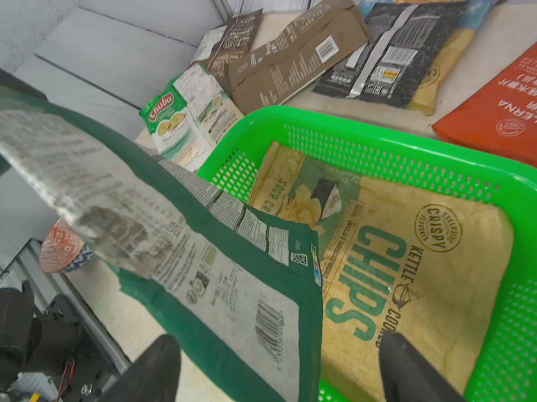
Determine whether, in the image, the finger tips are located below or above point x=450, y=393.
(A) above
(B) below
A
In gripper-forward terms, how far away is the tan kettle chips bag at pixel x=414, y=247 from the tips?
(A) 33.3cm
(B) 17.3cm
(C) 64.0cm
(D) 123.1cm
B
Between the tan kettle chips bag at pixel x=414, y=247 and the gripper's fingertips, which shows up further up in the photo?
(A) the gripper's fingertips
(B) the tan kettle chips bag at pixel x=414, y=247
B
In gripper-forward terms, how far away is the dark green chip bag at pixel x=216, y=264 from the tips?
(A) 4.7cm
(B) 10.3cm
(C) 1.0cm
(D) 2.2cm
A
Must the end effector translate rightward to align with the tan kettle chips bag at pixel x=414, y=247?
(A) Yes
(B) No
A
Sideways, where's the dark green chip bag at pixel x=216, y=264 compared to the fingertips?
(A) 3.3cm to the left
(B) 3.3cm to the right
A
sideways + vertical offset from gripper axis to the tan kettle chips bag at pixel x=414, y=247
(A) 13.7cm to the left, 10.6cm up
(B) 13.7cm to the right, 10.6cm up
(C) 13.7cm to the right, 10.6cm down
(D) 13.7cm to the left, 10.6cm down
C
